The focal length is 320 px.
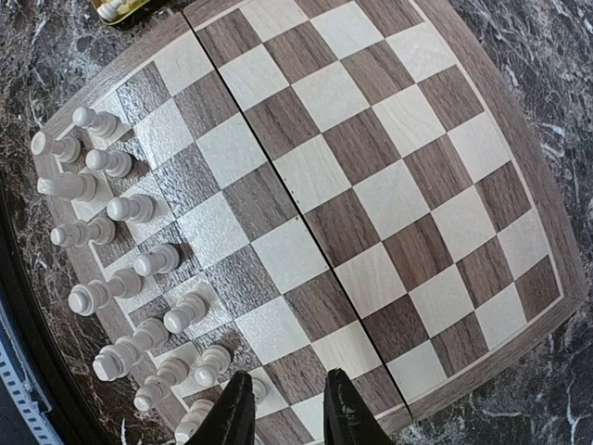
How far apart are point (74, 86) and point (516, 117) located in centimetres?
30.5

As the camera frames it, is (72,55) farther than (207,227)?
Yes

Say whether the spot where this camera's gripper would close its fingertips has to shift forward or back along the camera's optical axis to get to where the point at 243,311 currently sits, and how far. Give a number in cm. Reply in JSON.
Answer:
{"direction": "forward", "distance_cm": 6.7}

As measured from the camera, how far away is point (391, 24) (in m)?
0.147

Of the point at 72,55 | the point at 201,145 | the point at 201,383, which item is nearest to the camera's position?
the point at 201,383

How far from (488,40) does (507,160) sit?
96 mm

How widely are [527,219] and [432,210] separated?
6.3cm

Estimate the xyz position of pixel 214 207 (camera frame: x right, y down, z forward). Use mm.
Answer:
(-38, -8, 160)

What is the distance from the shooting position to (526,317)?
146 mm

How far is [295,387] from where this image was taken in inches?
6.31

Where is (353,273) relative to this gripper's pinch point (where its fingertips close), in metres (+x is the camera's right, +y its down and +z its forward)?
(0.032, -0.027, 0.061)

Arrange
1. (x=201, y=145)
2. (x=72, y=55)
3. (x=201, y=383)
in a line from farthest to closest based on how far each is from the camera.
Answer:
1. (x=72, y=55)
2. (x=201, y=145)
3. (x=201, y=383)

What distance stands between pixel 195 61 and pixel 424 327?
7.57 inches

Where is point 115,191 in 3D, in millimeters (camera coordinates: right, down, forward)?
(-100, -19, 166)

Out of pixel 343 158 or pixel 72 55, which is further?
pixel 72 55

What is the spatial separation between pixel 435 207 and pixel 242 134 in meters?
0.105

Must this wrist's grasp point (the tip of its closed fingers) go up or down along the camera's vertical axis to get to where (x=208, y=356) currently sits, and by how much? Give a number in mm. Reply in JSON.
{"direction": "down", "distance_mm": 18}

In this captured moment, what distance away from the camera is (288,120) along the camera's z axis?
15.4cm

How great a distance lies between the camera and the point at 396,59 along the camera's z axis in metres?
0.148

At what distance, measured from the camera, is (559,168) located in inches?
6.45

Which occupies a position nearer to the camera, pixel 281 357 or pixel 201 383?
pixel 201 383

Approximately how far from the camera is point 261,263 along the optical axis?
159mm

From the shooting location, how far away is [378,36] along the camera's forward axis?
0.486 ft

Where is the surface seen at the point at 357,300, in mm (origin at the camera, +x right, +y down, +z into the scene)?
(35, 39, 155)

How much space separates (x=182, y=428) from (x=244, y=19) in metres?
0.225

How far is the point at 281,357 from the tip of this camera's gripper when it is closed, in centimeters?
7.0

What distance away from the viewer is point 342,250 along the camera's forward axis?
155 millimetres
